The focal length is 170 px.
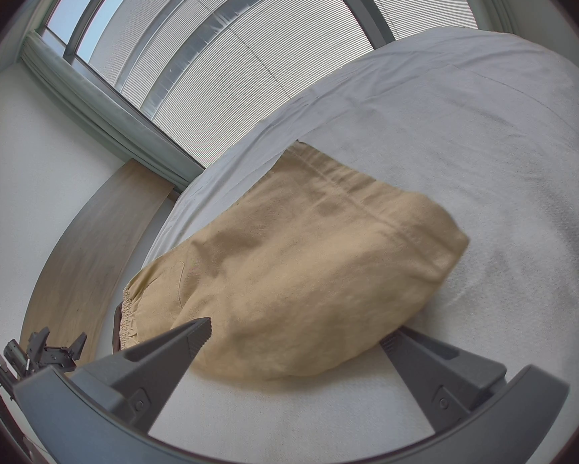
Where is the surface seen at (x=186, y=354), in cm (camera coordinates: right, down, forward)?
(-4.8, 5.6, 6.2)

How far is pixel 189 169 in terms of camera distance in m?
1.048

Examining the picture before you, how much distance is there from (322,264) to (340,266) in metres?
0.011

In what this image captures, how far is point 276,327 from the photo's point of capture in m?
0.087

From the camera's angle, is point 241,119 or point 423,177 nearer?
point 423,177

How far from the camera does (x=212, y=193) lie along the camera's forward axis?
1.555 ft

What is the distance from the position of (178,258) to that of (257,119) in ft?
3.169

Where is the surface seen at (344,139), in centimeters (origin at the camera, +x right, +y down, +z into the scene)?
(7.4, -12.4, 21.1)

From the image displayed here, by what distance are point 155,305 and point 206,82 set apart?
1.114m

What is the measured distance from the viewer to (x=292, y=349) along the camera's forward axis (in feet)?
0.264

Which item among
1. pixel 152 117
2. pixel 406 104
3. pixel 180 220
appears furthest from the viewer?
pixel 152 117

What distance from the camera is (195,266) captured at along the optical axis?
0.230 metres

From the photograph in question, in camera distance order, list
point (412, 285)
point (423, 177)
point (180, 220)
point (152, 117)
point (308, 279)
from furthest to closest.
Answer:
point (152, 117), point (180, 220), point (423, 177), point (308, 279), point (412, 285)

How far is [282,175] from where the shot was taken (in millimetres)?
218

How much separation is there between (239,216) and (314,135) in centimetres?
19.0

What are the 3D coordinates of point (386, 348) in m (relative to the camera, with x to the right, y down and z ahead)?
(0.051, 0.061, 0.074)

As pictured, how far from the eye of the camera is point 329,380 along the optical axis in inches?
3.25

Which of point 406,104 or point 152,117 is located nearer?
point 406,104

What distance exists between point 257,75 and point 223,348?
1127 millimetres

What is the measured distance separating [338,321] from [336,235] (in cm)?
5.0

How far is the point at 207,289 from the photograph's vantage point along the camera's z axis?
179 mm

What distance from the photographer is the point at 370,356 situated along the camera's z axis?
78mm
